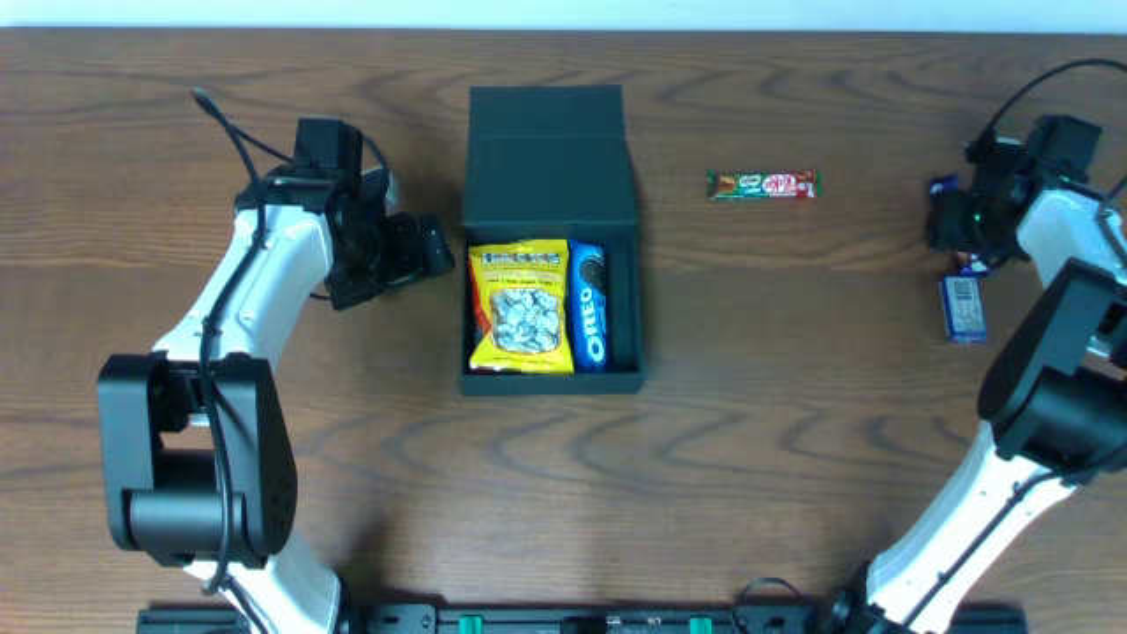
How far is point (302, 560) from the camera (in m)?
0.616
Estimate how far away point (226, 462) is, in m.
0.457
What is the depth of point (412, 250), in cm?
79.0
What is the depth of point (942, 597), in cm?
64.5
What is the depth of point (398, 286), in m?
0.807
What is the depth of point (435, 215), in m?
0.818
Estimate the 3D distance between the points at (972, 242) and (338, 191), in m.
0.669
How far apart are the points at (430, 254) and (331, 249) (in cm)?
18.0
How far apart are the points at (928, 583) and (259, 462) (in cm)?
51.7
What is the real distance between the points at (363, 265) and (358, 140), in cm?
11.4
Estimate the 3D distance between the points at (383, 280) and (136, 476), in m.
0.365
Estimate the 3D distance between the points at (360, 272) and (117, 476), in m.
0.333
